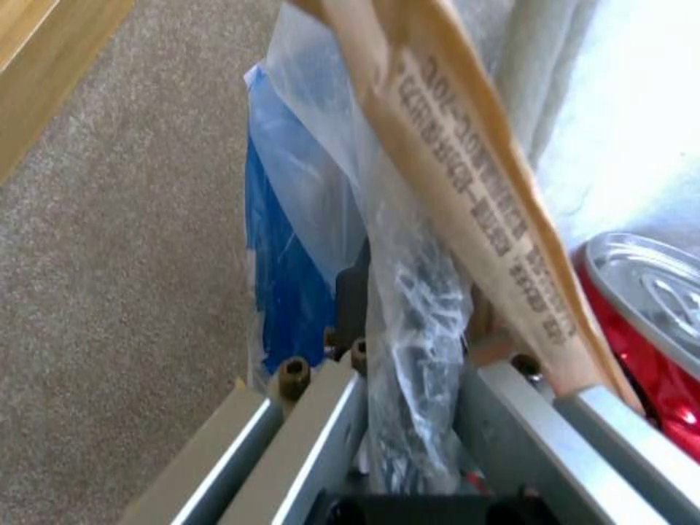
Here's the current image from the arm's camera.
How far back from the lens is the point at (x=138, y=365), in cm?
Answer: Maybe 34.2 centimetres.
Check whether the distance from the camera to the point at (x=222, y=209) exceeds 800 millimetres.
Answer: no
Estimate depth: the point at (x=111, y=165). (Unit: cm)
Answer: Estimated at 34.6 centimetres.
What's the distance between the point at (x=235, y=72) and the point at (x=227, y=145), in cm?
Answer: My estimate is 6.8 centimetres.
